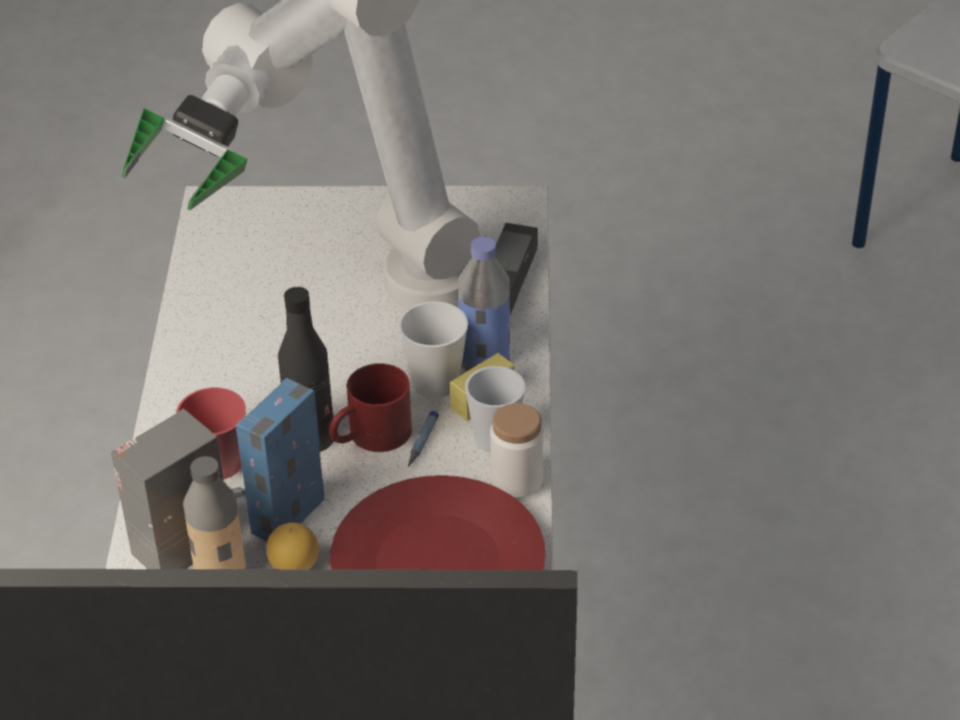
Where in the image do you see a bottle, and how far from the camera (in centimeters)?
(484, 305), 241.4 centimeters

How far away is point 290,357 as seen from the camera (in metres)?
2.301

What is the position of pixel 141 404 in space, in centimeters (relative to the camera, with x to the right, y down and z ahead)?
(-42.6, 5.6, 246.7)

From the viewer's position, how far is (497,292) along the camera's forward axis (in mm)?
2409

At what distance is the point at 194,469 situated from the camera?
212.5 centimetres

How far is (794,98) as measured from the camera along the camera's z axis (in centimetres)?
434.5

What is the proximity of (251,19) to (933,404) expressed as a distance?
5.702 feet

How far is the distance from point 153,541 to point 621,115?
2334mm

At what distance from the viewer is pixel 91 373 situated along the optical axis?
3.710 m

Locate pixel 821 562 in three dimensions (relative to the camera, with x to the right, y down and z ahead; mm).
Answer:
(581, 344, 3333)

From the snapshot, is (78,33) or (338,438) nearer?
(338,438)

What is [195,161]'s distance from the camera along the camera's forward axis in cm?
420.4

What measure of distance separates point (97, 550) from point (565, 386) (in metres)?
0.912

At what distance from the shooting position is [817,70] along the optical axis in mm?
4425

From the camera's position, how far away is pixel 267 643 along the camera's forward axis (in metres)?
1.685

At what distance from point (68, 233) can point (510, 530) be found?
78.93 inches

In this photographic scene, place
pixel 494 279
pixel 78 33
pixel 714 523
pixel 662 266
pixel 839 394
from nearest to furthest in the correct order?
pixel 494 279 < pixel 714 523 < pixel 839 394 < pixel 662 266 < pixel 78 33

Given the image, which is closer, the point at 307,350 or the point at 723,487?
the point at 307,350
